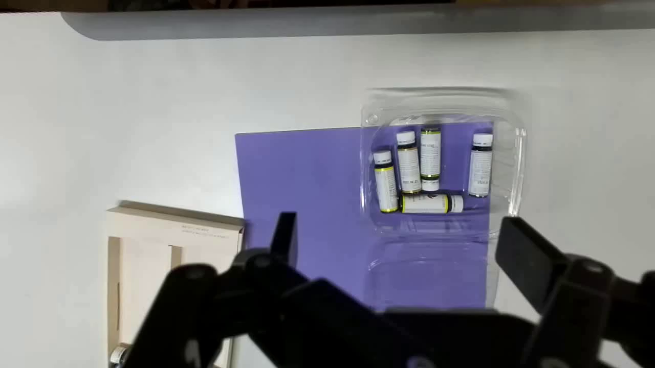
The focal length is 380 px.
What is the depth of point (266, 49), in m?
0.461
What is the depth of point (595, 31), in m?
0.443
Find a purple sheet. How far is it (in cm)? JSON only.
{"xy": [299, 165], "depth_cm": 49.2}
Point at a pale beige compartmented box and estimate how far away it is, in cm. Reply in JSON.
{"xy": [162, 236], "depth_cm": 49.8}
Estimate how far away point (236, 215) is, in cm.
51.3
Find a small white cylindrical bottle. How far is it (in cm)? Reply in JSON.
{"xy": [385, 178], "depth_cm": 46.9}
